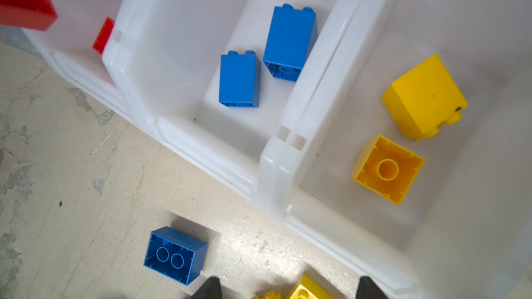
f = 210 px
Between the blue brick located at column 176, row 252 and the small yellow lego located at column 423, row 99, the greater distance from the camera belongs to the blue brick.
